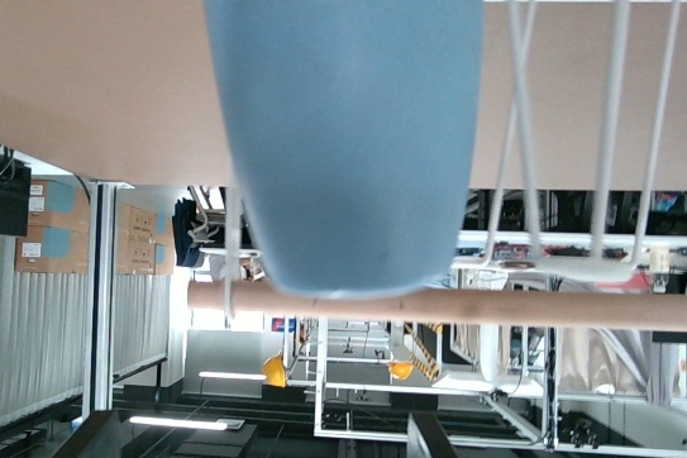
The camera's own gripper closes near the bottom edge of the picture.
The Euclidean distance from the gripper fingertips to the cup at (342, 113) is 10.8 centimetres.
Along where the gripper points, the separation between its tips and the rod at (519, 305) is 1.8 centimetres.
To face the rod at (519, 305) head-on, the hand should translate 9.2 centimetres right and 4.3 centimetres up.
